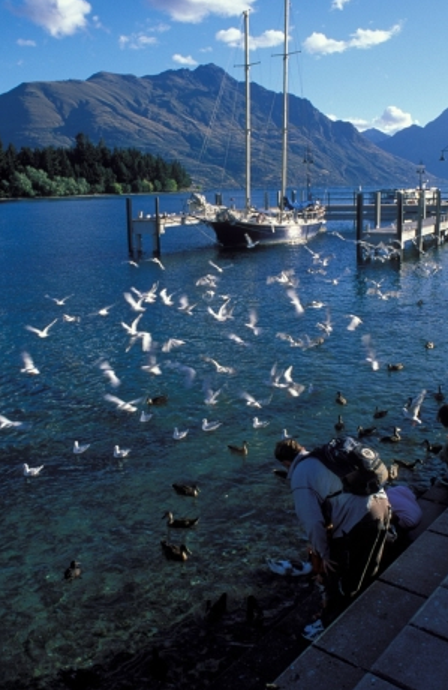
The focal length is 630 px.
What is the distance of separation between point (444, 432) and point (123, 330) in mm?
15151

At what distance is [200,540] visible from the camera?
1018 cm

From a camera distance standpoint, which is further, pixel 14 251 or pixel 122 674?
pixel 14 251

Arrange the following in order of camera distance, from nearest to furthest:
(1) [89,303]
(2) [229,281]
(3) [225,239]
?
(1) [89,303]
(2) [229,281]
(3) [225,239]

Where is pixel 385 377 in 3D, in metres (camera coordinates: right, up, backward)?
(4.75, -0.94, -18.48)

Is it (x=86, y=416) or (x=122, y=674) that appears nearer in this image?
(x=122, y=674)

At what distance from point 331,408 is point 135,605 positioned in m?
8.63

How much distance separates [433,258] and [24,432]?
41.8m

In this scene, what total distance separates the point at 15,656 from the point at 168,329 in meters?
18.8

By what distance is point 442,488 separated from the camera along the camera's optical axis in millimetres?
9446

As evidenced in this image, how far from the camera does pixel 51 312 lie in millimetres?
30659

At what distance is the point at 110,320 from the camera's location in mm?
28069

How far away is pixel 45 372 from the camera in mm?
20165

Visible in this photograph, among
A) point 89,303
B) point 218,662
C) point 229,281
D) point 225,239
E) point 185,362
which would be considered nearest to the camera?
point 218,662

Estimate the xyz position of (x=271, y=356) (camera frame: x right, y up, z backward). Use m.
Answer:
(1.63, -0.37, -21.42)

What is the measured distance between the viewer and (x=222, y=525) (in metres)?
10.6

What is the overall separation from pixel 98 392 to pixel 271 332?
9151 mm

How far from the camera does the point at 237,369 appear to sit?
1991 centimetres

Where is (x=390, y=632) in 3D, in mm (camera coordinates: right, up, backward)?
(1542, -2654, -5920)

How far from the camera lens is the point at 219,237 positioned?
2221 inches

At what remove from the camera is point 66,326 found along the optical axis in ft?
88.1

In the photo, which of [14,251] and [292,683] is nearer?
[292,683]

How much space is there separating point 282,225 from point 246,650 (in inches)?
2037
